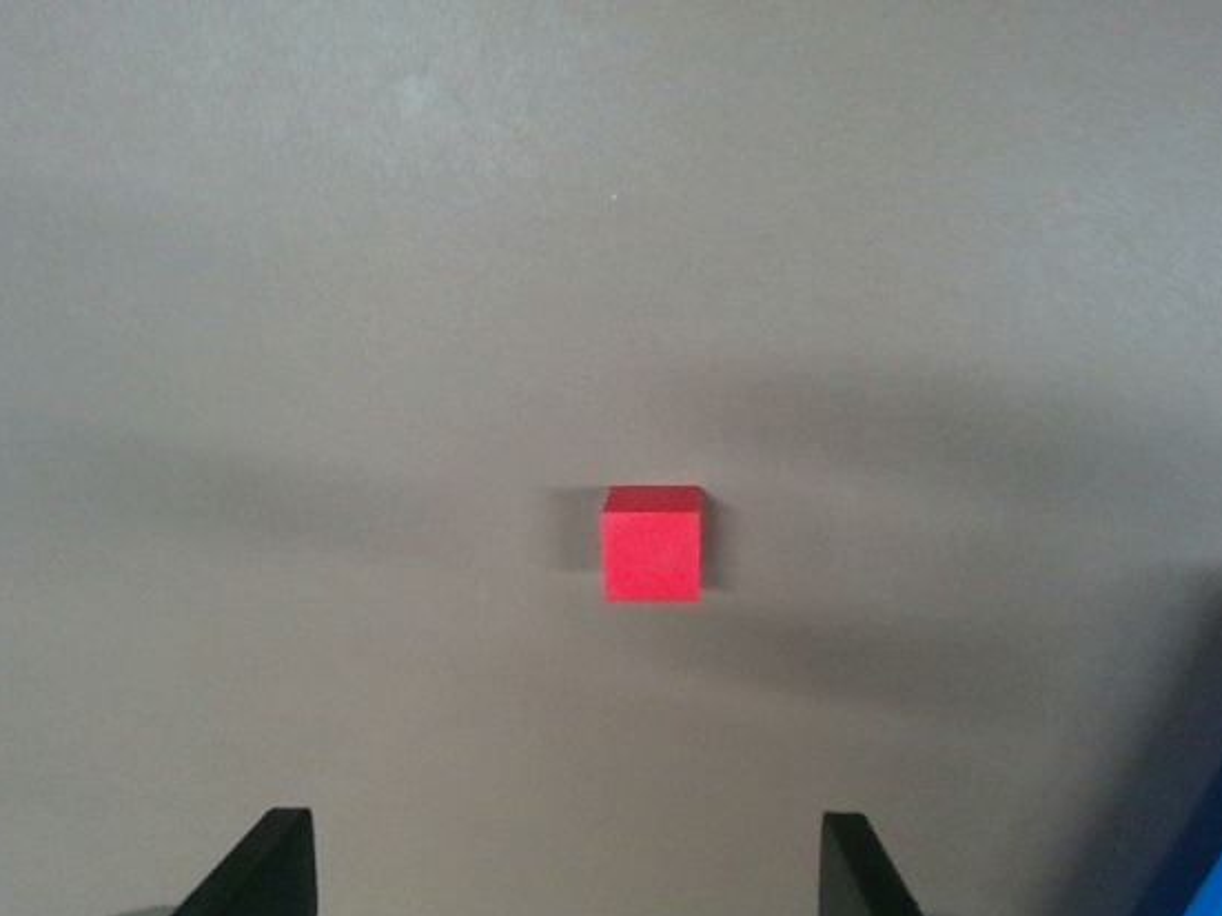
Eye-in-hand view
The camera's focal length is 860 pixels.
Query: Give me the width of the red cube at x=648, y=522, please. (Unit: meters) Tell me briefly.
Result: To fit around the red cube at x=648, y=522, the fingers should spread 0.034 meters.
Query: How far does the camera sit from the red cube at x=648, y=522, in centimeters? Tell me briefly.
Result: The depth of the red cube at x=648, y=522 is 30.4 centimeters.
